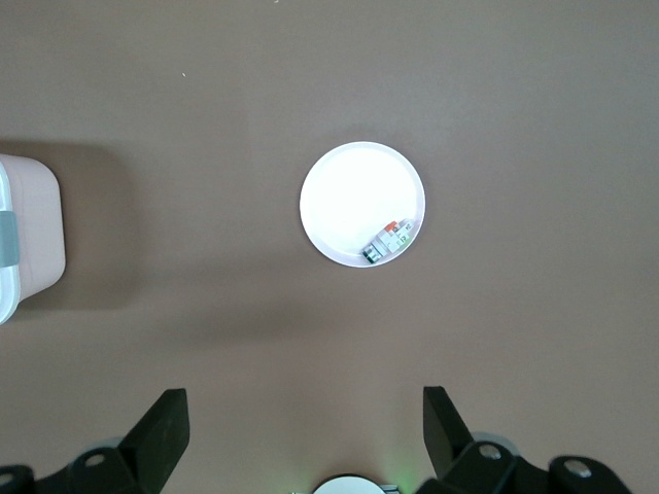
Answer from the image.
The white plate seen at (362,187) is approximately 0.185 meters in width.
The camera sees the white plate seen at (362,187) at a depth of 0.599 meters.
